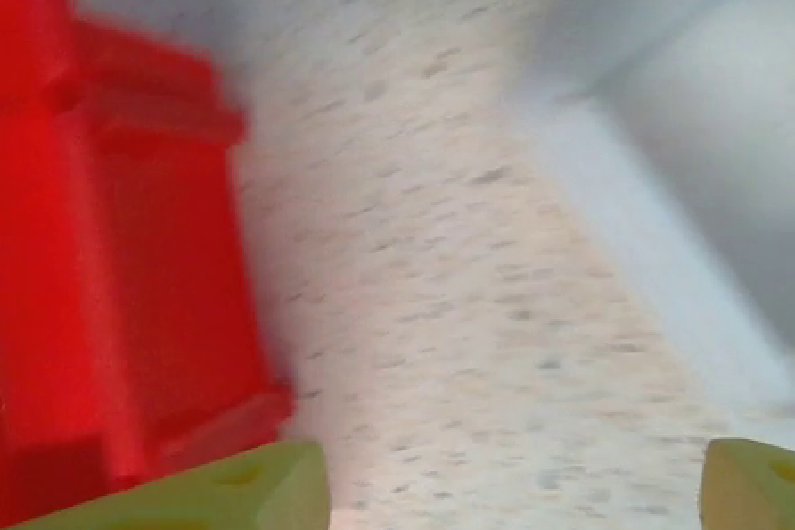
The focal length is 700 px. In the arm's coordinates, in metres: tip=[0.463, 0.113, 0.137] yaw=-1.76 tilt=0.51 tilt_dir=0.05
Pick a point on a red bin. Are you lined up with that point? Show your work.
Red bin: pixel (98, 357)
Going straight down, the gripper lands at: (565, 338)
Offset right in the image: about -0.097 m
Offset up in the image: about 0.006 m, ignoring height (the point only appears below the landing spot because of the viewpoint)
Image right, in the arm's axes = (cos(yaw), sin(yaw)) = (cos(-1.76), sin(-1.76)) = (-0.188, -0.982)
Image up, in the arm's axes = (-sin(yaw), cos(yaw)) = (0.982, -0.188)
Move = offset right * image right + offset up * image up = -0.097 * (-0.188, -0.982) + 0.006 * (0.982, -0.188) = (0.024, 0.094) m
Goal = tip + move = (0.463, 0.113) + (0.024, 0.094) = (0.487, 0.207) m
Distance to move = sqrt(0.024^2 + 0.094^2) = 0.097 m
Lined up (within 0.02 m)? 0.097 >= 0.02, so no
